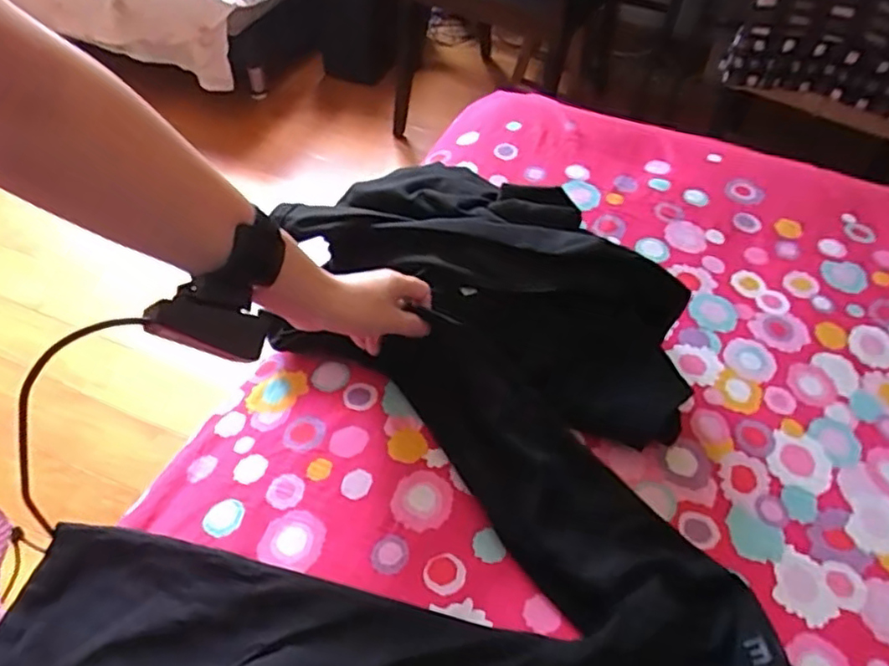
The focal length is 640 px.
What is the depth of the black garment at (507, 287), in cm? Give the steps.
Edges: (294, 203), (669, 444)
True span ≈ 41.5 cm
Span in the image = √((669 − 294)² + (444 − 203)²) = 446 px
Distance = focal length × true span / span in the image = 640 × 41.5 / 446 = 59.6 cm
